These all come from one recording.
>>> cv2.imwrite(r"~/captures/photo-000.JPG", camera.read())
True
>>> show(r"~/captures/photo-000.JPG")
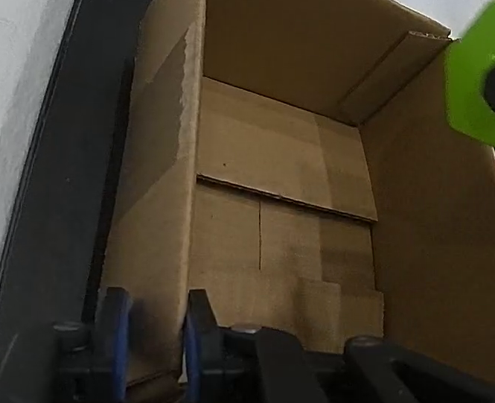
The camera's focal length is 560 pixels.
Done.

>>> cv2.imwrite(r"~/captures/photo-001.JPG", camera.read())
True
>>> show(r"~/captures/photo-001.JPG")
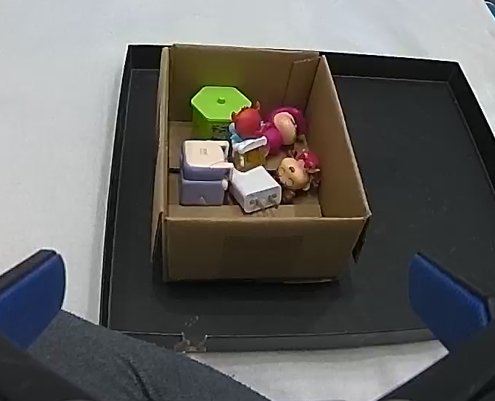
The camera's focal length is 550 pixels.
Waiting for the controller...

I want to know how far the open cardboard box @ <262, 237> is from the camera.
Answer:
I'd say 0.392m.
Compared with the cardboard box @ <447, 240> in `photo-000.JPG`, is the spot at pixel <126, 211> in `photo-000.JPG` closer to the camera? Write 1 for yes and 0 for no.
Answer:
1
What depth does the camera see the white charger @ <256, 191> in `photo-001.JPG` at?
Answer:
The camera is 0.474m from the white charger @ <256, 191> in `photo-001.JPG`.
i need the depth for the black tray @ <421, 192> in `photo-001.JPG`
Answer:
The depth is 0.550m.
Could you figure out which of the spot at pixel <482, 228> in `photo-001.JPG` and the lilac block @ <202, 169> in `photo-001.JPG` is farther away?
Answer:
The spot at pixel <482, 228> in `photo-001.JPG` is farther.
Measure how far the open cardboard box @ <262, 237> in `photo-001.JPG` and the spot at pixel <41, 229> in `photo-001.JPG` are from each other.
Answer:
It comes to 0.205m.
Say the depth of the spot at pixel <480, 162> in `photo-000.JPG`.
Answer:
Around 0.246m.
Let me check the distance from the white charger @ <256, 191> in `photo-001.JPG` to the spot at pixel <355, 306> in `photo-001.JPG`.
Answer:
About 0.132m, straight-line.
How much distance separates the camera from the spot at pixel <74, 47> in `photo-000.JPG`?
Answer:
Estimated at 0.276m.
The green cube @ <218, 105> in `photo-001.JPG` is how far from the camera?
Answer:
It's roughly 0.503m from the lens.
